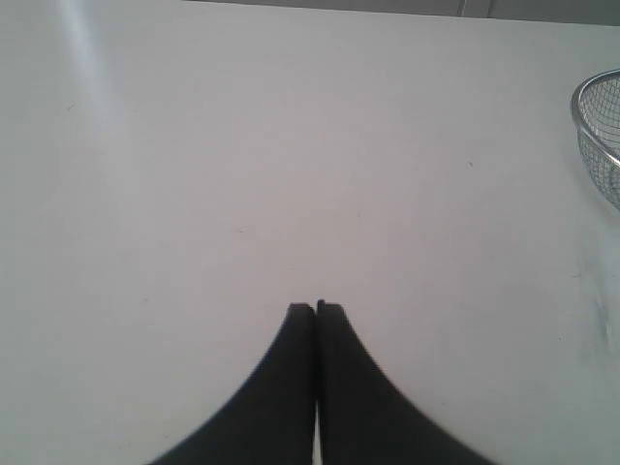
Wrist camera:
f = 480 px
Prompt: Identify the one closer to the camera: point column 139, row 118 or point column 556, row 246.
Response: Point column 556, row 246.

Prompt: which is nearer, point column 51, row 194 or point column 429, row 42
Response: Point column 51, row 194.

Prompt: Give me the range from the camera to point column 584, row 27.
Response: About 0.678 metres.

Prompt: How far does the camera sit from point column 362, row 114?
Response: About 0.461 metres.

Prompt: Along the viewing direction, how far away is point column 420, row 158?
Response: About 0.408 metres.

